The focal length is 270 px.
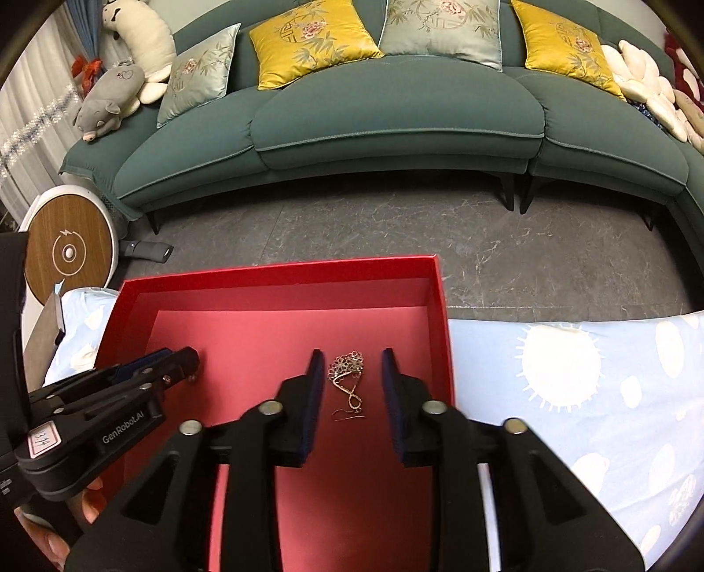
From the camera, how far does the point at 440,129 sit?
47.2cm

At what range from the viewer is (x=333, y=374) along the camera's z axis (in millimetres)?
152

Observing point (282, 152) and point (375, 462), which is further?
point (282, 152)

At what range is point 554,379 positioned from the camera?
123mm

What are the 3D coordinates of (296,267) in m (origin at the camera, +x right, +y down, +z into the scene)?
(-0.030, -0.009, 0.144)

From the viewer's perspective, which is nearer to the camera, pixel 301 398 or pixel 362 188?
pixel 301 398

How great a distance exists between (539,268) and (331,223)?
60.7cm

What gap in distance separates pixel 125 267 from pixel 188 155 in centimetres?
73.7

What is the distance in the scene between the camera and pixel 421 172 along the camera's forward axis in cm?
86.8

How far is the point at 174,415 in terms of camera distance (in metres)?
0.150

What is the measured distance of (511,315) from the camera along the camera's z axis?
53.9 centimetres

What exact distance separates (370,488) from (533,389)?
10.7 cm

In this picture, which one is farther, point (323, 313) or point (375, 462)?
point (323, 313)

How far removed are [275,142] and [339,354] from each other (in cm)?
57.3

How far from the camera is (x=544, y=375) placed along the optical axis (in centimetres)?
12.6

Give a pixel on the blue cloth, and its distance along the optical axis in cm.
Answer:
(572, 374), 12.0 cm

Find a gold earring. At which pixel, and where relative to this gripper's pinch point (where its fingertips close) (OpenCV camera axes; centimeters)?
(348, 383), offset (-0.3, 2.0, 2.0)

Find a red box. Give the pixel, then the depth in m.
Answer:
(282, 269), 0.146 m

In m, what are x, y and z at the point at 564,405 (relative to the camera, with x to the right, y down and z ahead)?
(0.126, 0.072, 0.112)

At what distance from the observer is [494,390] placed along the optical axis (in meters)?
0.130
